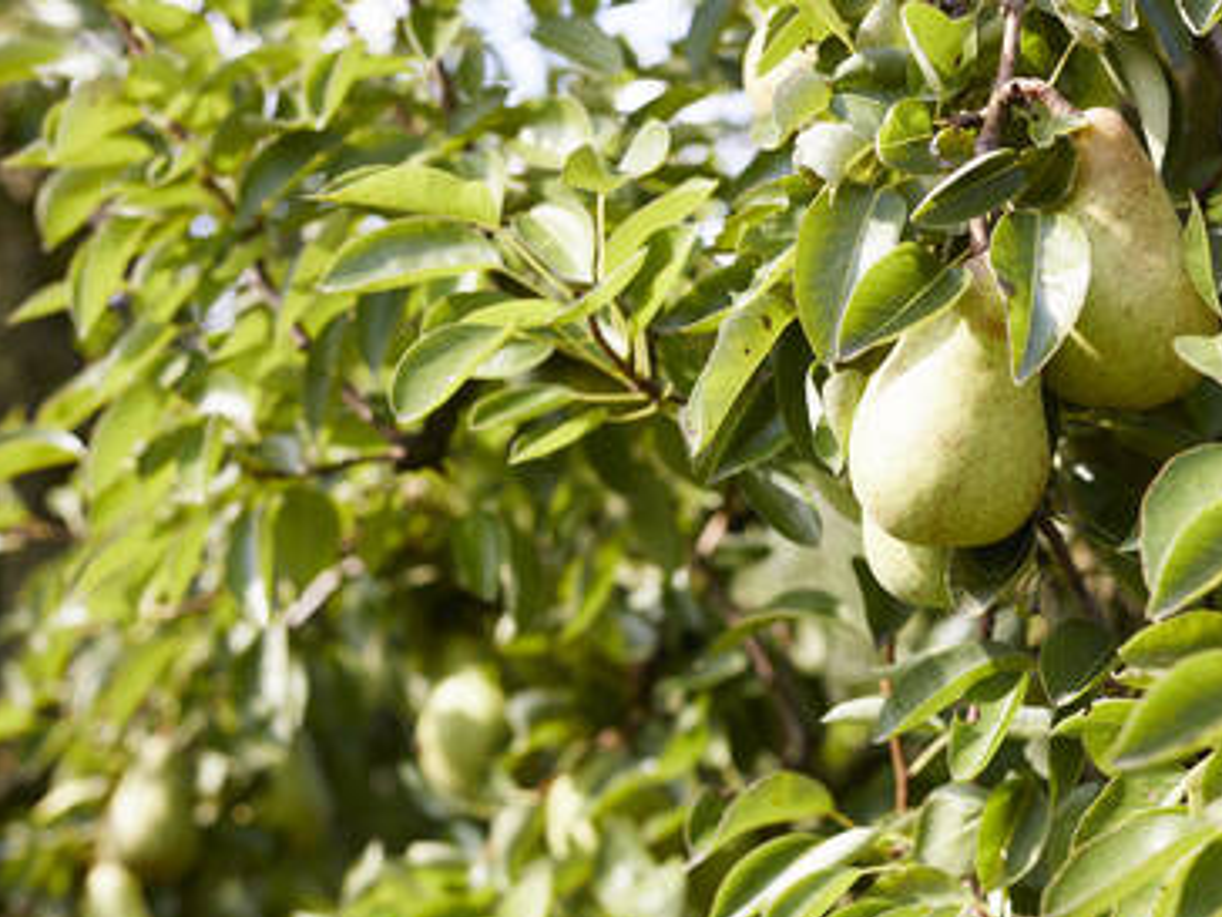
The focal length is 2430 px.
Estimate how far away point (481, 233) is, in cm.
103.4
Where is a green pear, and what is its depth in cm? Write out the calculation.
Location: (1126, 280)
Endpoints: (1116, 112), (1133, 408)
Size in pixels = sqrt((1133 - 1116)^2 + (408 - 112)^2) = 296 px
Real size ≈ 10.5 cm
Depth = focal length * real size / size in pixels = 2430 * 10.5 / 296 = 86.2 cm
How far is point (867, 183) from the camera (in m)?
0.90
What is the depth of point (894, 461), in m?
0.85
